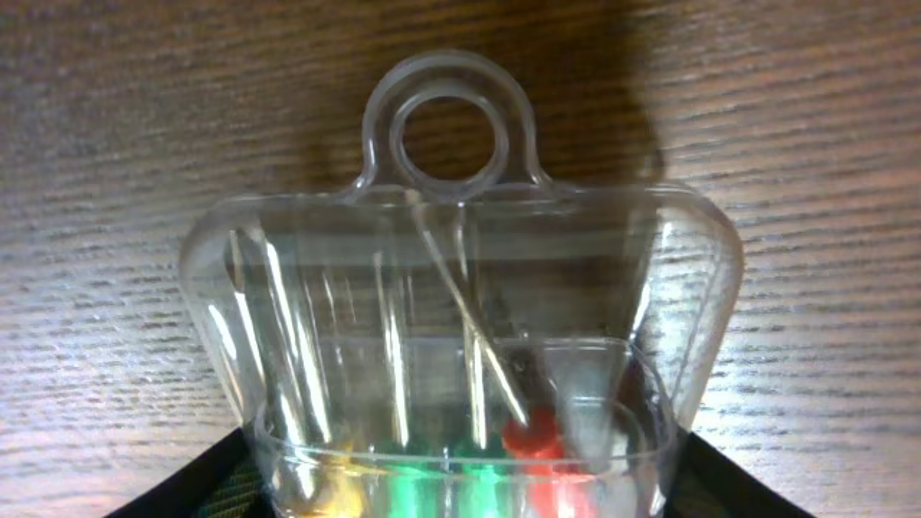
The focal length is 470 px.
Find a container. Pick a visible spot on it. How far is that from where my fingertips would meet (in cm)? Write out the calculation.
Where the fingertips would meet: pixel (455, 428), depth ≈ 9.5 cm
Container: pixel (462, 328), depth ≈ 8.1 cm
Forward = object depth - fingertip depth = 8.1 - 9.5 = -1.4 cm
Right of the fingertips ≈ 0.1 cm
Down from the fingertips ≈ -2.2 cm
Distance = sqrt(forward^2 + right^2 + down^2) = sqrt((-1.4)^2 + 0.1^2 + (-2.2)^2) = 2.6 cm
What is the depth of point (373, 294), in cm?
7.9
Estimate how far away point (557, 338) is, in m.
0.084
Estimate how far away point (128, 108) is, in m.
0.070
